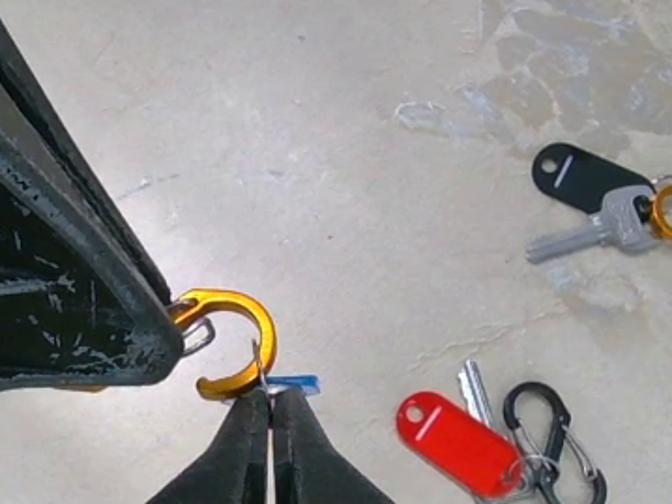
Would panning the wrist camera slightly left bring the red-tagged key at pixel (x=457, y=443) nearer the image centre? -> No.
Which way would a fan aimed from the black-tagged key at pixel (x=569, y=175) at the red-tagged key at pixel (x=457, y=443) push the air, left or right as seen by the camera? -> Left.
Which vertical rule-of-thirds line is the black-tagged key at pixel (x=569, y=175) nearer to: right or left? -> Right.
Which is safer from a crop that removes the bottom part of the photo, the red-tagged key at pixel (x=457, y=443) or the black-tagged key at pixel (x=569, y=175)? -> The black-tagged key.
